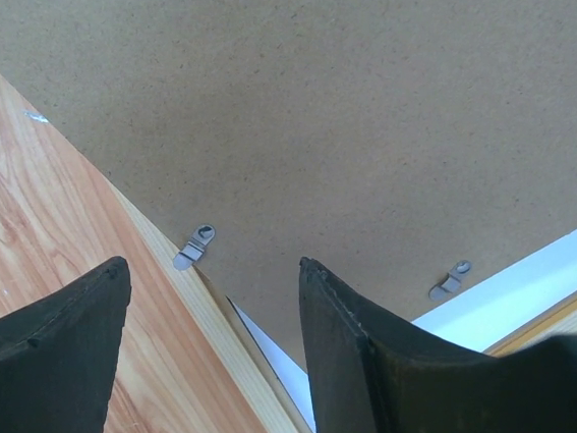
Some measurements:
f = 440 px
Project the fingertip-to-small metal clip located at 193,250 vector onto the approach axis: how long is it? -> Approx. 2.3 cm.
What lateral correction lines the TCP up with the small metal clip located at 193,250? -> Left by 0.8 cm.
